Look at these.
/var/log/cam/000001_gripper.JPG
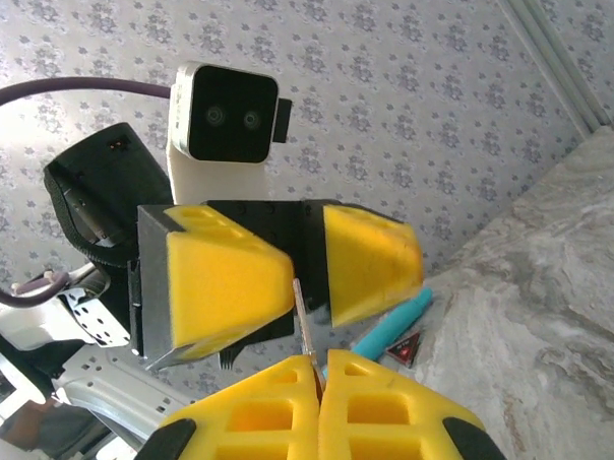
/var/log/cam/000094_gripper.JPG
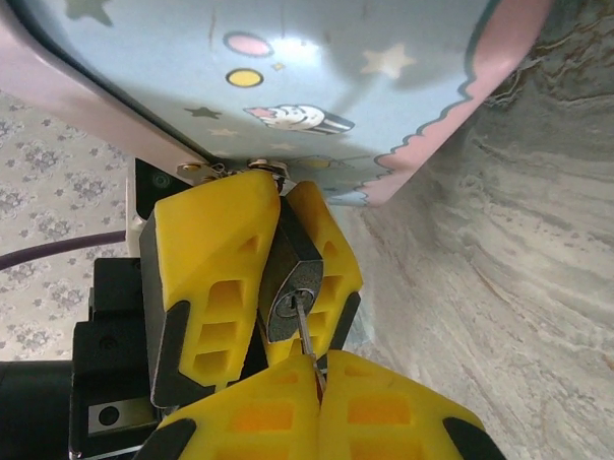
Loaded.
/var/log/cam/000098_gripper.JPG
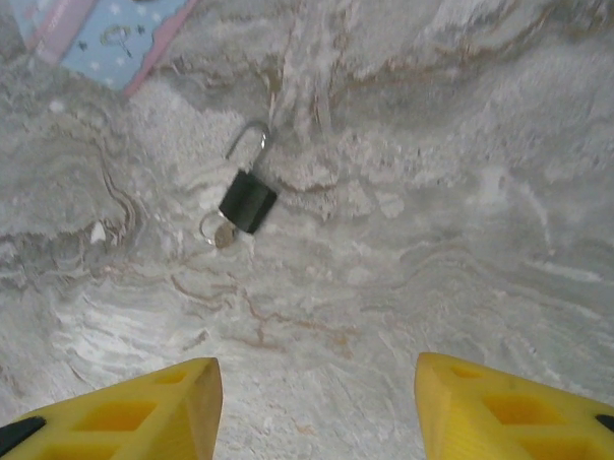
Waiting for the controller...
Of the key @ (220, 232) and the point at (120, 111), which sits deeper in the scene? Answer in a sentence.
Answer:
The point at (120, 111) sits farther back.
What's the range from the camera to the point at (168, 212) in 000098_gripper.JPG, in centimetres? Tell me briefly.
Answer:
Roughly 28.5 centimeters from the viewpoint.
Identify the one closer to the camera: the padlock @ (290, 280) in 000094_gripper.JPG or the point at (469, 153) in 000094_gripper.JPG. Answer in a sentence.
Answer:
Pretty sure it's the padlock @ (290, 280) in 000094_gripper.JPG.
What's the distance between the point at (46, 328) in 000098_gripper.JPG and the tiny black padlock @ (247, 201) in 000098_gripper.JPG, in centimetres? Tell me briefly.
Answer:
Roughly 25.4 centimeters in a straight line.
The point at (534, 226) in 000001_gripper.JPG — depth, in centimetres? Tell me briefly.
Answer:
60.0 centimeters, roughly.
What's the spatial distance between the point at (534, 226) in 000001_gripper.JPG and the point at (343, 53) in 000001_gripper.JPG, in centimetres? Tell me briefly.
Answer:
42.7 centimeters or so.
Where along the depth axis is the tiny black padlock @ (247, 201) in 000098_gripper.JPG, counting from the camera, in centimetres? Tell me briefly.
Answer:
Approximately 22.9 centimeters.
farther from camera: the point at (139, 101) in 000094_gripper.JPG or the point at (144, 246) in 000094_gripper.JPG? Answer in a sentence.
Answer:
That would be the point at (144, 246) in 000094_gripper.JPG.
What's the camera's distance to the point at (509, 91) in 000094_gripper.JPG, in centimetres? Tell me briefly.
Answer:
Around 13.0 centimeters.
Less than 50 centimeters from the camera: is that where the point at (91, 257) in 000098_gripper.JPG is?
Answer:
Yep
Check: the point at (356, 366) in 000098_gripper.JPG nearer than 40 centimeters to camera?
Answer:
Yep
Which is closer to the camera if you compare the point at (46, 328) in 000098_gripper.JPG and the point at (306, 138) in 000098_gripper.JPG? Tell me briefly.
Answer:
The point at (306, 138) in 000098_gripper.JPG, by the look of it.
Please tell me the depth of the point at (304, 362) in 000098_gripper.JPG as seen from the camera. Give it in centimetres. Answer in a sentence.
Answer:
It's about 20.4 centimeters away.
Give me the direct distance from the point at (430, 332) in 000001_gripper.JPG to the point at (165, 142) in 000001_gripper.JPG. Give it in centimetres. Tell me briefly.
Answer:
52.0 centimeters
